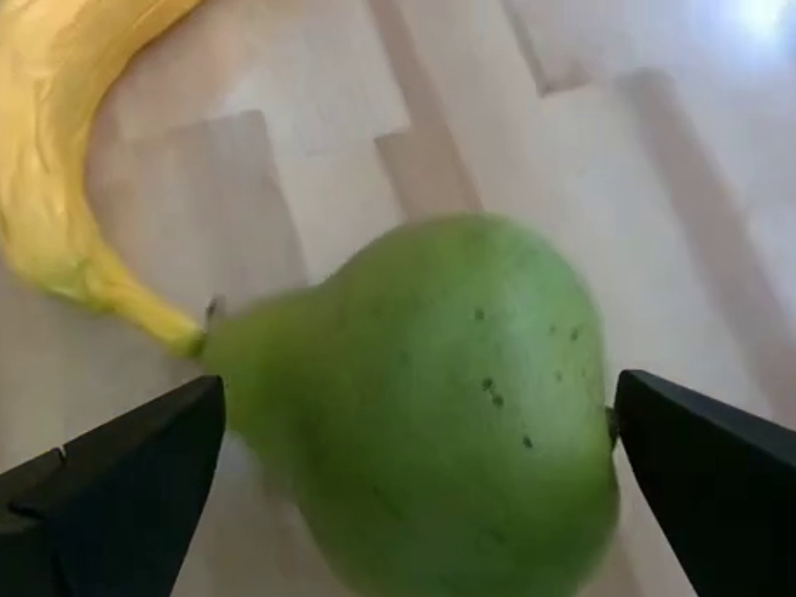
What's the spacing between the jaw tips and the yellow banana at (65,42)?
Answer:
134 mm.
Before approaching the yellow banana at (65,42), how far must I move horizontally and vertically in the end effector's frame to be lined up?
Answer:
93 mm left / 69 mm up.
